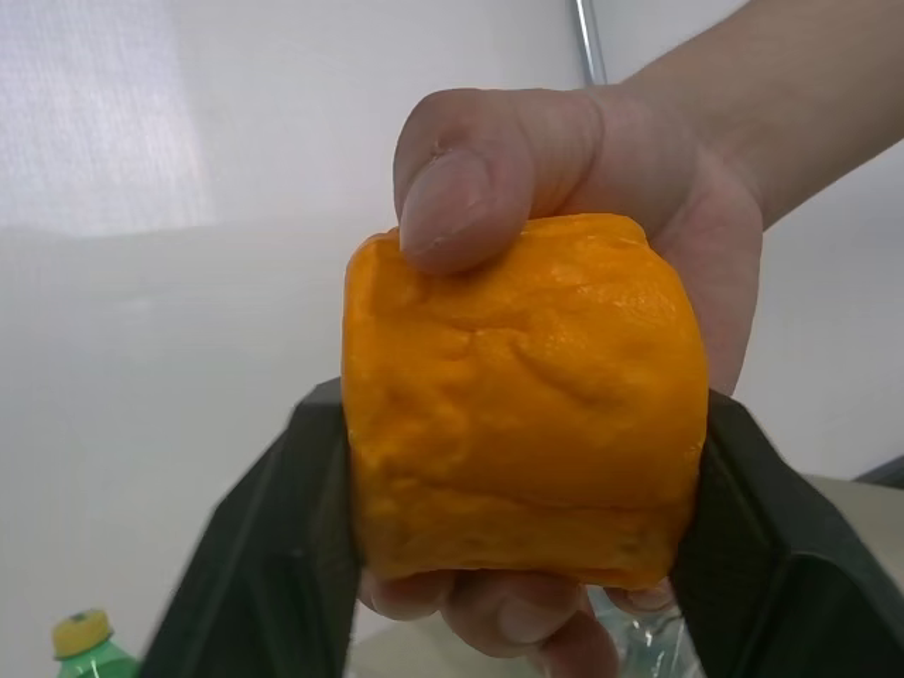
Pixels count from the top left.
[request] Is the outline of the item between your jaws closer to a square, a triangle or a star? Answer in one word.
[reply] Square
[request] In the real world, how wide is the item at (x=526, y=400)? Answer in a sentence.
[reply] The physical width of the item at (x=526, y=400) comes out to 0.048 m.
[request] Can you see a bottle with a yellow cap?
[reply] Yes, there is a green bottle with a yellow cap at the bottom left.
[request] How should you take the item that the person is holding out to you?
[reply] Close your jaws slowly and gently on its sides, keeping clear of the person's fingers and thumb.
